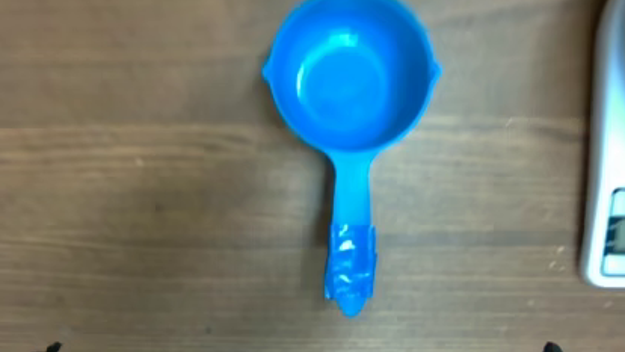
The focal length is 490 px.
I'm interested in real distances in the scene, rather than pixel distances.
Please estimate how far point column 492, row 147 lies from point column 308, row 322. Approximately 16 centimeters.
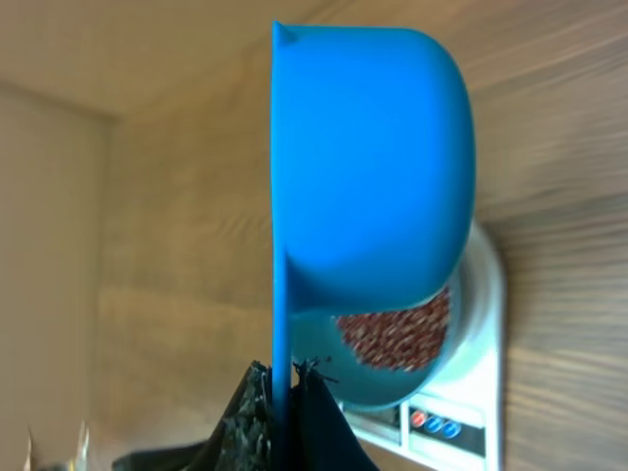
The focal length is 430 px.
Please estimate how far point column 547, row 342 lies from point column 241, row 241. Approximately 38 centimeters.
